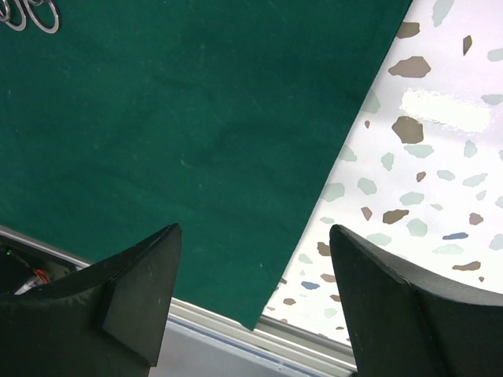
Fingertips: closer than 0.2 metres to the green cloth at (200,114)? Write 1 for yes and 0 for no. 1
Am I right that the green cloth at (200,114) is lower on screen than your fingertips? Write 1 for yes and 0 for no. 0
